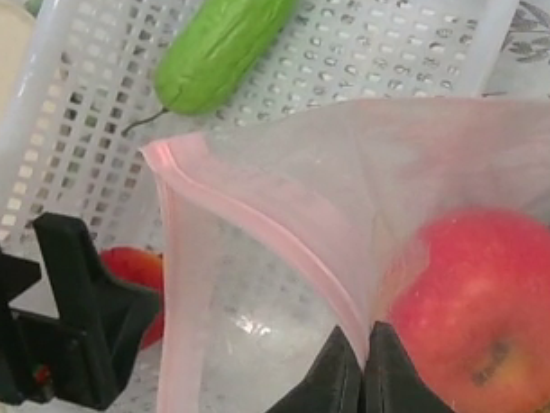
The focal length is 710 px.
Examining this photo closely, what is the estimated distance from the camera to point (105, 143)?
48.3 cm

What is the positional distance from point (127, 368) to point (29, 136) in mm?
161

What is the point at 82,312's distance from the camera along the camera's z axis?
0.331 m

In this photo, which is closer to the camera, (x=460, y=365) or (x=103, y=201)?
(x=460, y=365)

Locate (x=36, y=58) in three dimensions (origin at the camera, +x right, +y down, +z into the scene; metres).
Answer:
(-0.135, -0.084, 0.434)

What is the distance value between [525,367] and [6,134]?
330 mm

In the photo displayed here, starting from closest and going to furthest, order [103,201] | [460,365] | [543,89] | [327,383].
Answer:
[327,383] < [460,365] < [543,89] < [103,201]

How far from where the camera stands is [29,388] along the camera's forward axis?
342 mm

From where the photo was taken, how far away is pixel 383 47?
1.431ft

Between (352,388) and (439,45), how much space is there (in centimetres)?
34.9

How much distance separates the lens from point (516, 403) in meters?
0.243

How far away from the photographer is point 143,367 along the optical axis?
1.499ft

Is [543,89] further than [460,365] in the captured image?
Yes

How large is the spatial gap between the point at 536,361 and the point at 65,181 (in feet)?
1.078

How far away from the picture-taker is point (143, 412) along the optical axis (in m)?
0.421

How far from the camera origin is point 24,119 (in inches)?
17.36

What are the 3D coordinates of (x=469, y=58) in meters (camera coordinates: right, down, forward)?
(0.084, -0.064, 0.302)

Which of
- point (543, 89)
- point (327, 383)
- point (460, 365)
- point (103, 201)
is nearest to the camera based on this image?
point (327, 383)

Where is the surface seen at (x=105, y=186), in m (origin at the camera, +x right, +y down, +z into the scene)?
(-0.110, -0.012, 0.487)

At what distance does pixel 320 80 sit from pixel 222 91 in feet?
0.202

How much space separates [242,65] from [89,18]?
0.093 m

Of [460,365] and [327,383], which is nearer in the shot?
[327,383]

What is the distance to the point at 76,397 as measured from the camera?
0.353 m
